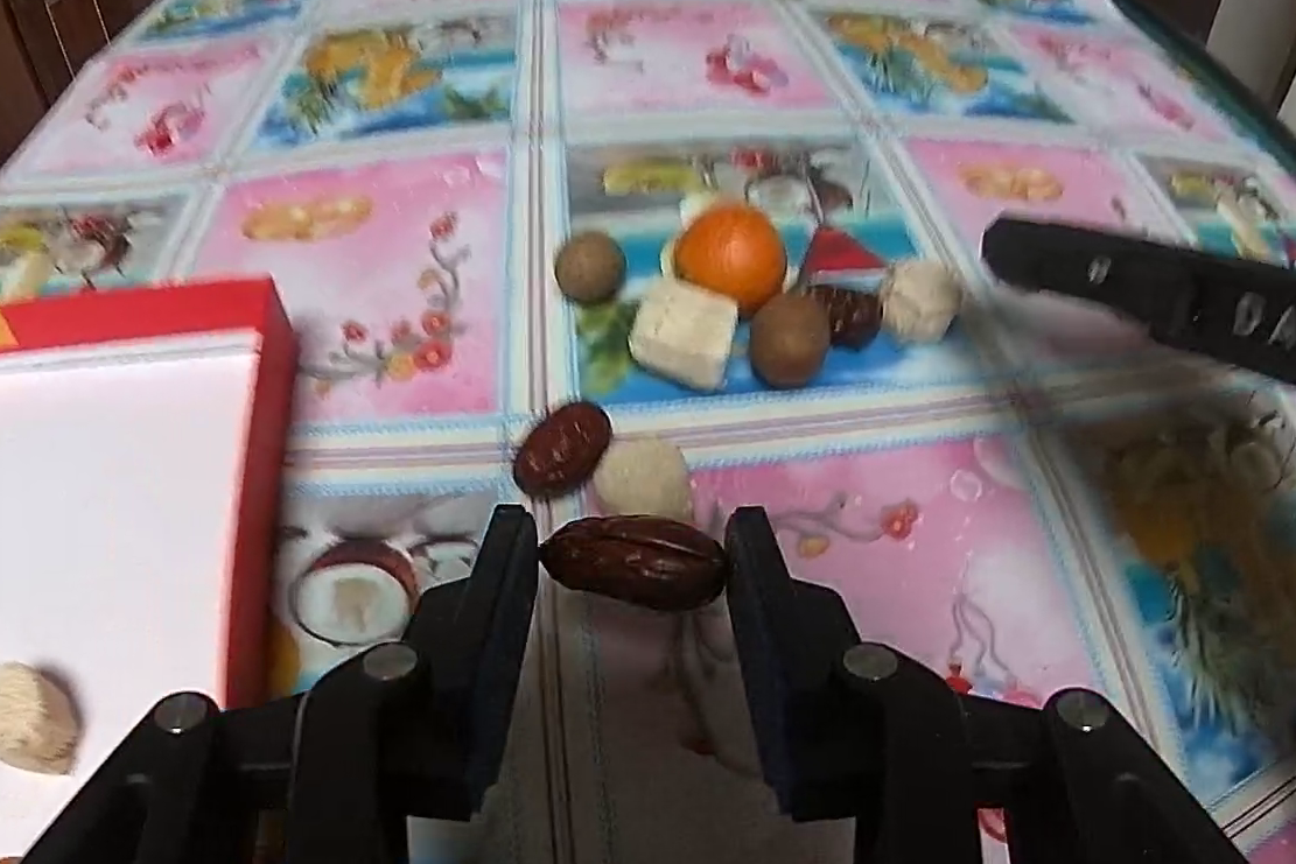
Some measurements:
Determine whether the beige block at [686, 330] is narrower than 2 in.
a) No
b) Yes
b) Yes
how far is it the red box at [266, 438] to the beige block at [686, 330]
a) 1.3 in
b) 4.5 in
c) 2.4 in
b) 4.5 in
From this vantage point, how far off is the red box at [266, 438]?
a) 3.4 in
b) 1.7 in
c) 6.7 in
c) 6.7 in
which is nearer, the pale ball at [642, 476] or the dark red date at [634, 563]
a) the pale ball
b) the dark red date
b) the dark red date
